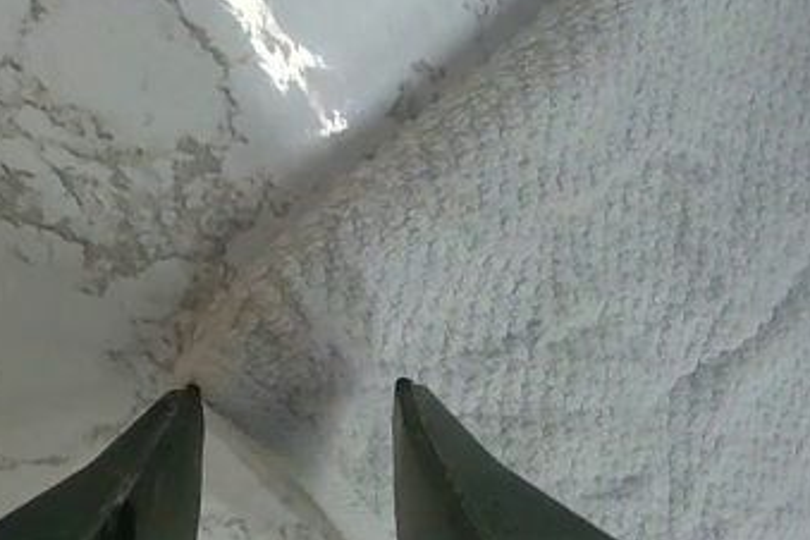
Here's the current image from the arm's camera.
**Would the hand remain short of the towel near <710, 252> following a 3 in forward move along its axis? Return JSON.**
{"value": false}

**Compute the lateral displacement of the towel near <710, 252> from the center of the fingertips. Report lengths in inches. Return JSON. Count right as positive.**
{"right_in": 3.4}

